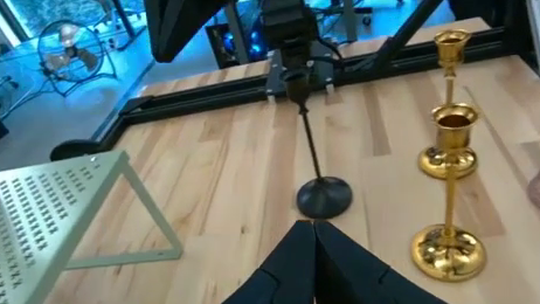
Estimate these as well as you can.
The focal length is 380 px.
ok so the point at <8, 59> and the point at <472, 258>, which one is further away from the camera in this shot
Reply in plain English.
Answer: It would be the point at <8, 59>.
Is the point at <39, 285> out past 41 cm from the camera?
Answer: no
The point at <85, 212> — depth in centimetres? Reply in plain English.
Answer: Somewhere near 31.7 cm.
Compute the depth of the point at <519, 60> in camera coordinates. (Unit: centimetres) Reply in plain English.
Answer: Roughly 62.3 cm.
Along the viewing direction, how far away is the point at <110, 60> in centimetres? Reply in plain English.
Answer: Close to 428.1 cm.
How far away from the viewer does the point at <9, 297> sit in centimetres? Reply in plain English.
Answer: 25.5 cm from the camera.
Please give distance of the point at <519, 60> from the point at <110, 60>. (Unit: centimetres) Reply in plain English.
Answer: About 434.2 cm.
